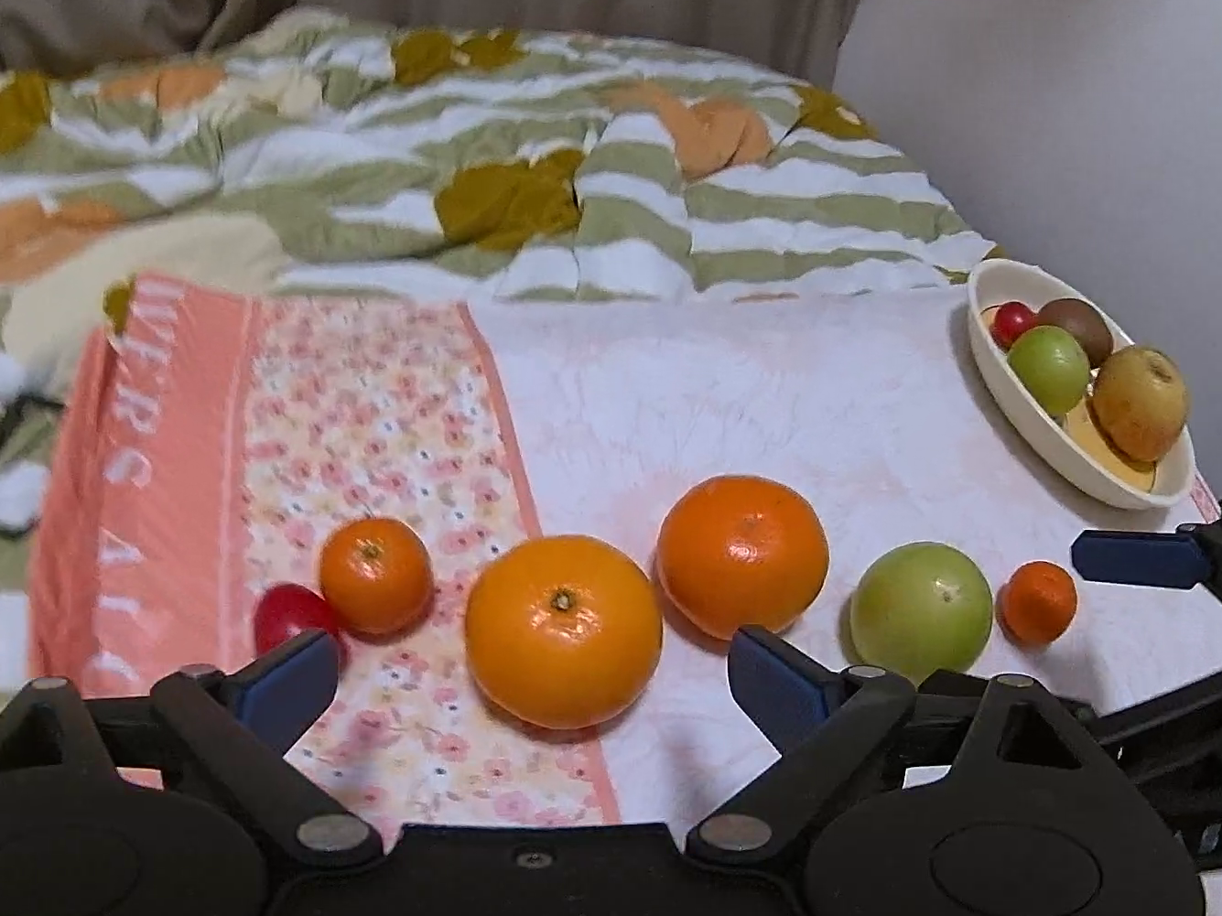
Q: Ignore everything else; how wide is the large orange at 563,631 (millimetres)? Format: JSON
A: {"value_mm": 58}
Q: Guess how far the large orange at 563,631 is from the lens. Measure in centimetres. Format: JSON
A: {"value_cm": 18.3}
